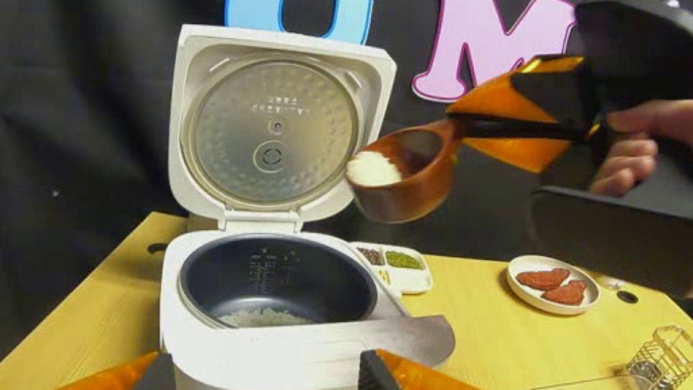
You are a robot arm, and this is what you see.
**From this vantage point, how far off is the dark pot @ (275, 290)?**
53.2 cm

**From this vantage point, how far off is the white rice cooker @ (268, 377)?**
26.0 cm

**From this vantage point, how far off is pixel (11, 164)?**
70.6 cm

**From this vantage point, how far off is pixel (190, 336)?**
26.9 cm

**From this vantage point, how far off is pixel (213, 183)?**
47.3 cm

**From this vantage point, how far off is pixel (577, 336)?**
63.4 cm

